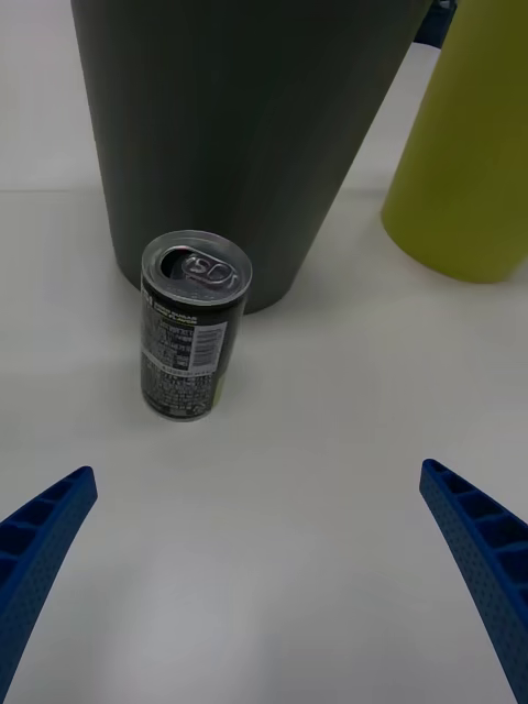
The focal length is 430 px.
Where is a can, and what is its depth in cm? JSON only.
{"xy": [193, 299], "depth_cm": 19.3}
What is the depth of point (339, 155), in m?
0.25
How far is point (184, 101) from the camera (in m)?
0.20
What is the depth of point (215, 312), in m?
0.20
